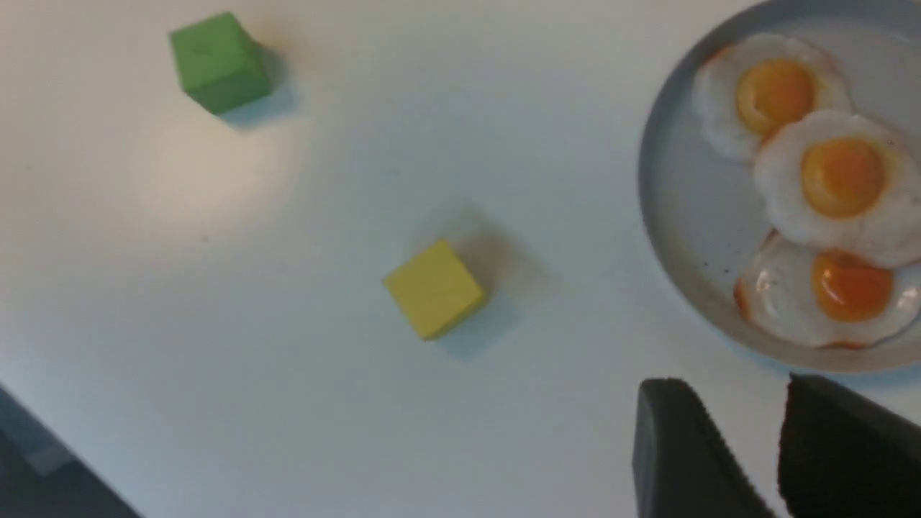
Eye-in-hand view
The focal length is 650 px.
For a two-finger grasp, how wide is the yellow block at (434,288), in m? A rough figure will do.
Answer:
0.04 meters
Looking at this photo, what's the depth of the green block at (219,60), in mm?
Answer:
326 millimeters
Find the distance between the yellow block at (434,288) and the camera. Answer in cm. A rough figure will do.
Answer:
30 centimeters
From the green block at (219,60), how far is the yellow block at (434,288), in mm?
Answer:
158 millimeters
